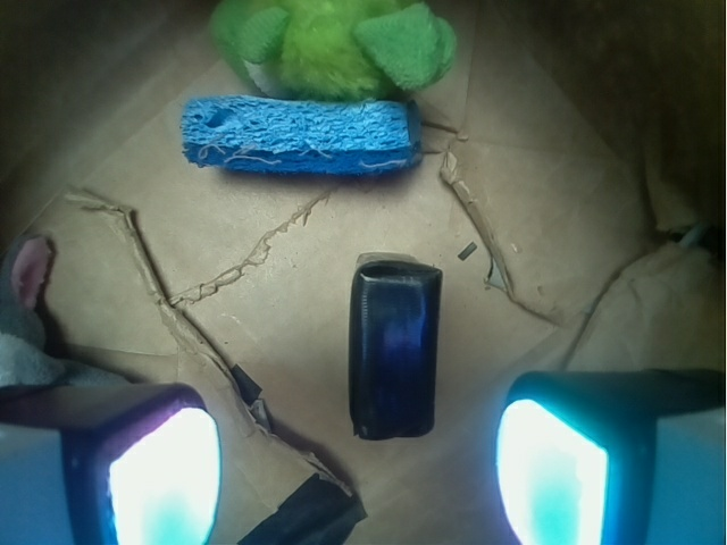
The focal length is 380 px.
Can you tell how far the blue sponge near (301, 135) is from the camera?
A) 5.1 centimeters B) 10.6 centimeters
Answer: B
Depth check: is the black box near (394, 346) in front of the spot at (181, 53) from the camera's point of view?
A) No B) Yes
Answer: B
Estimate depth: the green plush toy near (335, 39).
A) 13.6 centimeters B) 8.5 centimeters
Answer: B
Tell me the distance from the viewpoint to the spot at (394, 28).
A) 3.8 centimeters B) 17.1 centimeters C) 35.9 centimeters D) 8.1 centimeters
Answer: D
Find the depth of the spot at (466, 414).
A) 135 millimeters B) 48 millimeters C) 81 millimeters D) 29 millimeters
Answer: A
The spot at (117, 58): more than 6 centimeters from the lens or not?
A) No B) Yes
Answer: B
